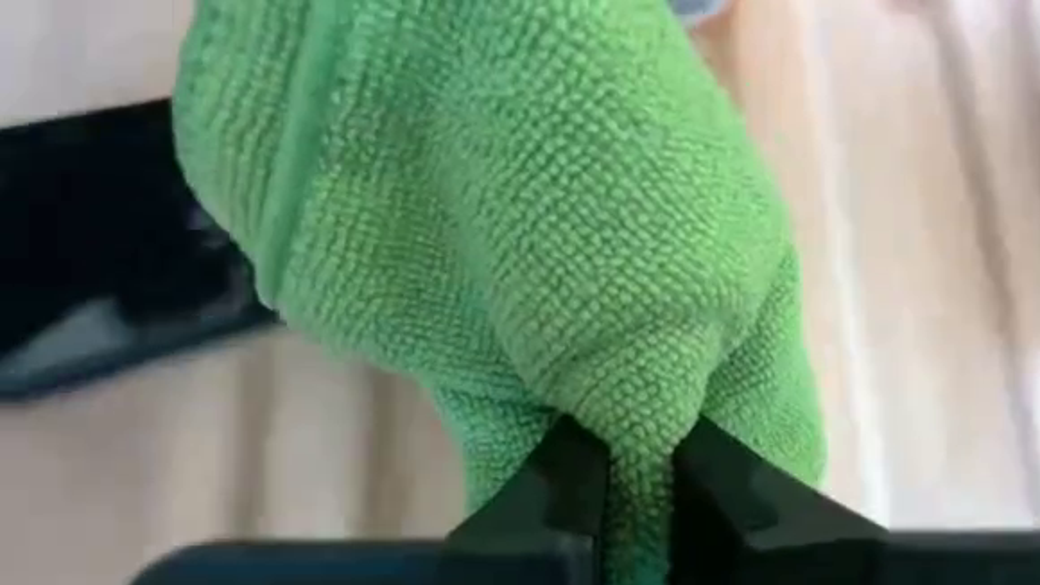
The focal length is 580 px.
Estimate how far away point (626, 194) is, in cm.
8.1
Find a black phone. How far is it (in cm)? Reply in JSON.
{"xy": [126, 271], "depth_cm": 16.3}
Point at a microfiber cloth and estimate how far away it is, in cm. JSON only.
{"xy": [472, 164], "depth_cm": 8.5}
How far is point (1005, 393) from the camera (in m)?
0.223
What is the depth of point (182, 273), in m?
0.166
